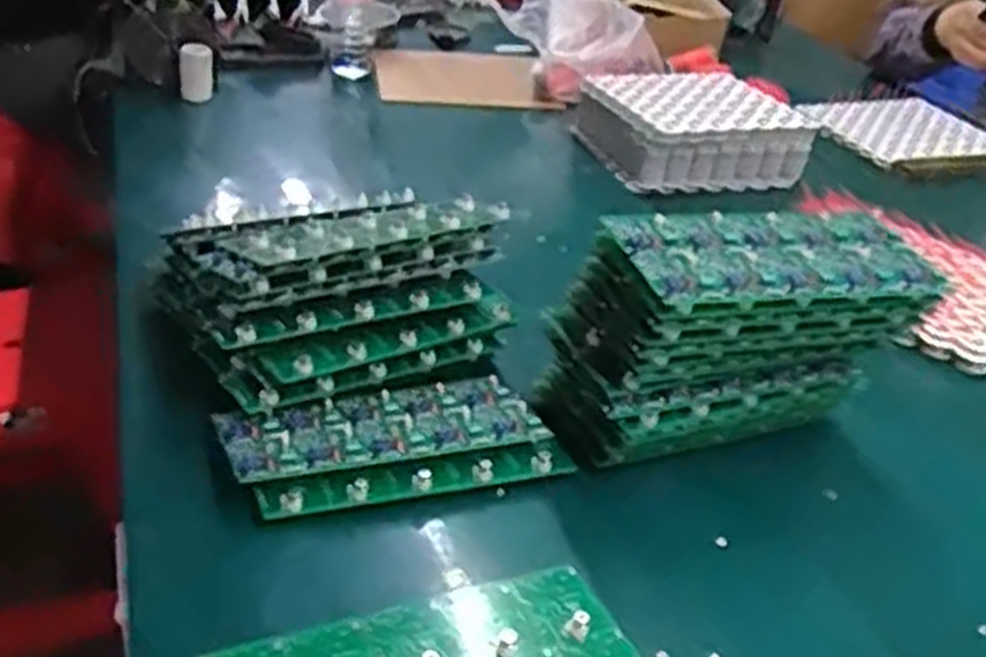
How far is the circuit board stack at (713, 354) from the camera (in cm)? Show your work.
Edges: (551, 312), (937, 302)
Actual size ≈ 28.1 cm
Size in the image = √((937 − 551)² + (312 − 302)²) = 386 px
Focal length ≈ 1000 px
Depth = focal length × actual size ÷ size in the image = 1000 × 28.1 ÷ 386 = 72.8 cm
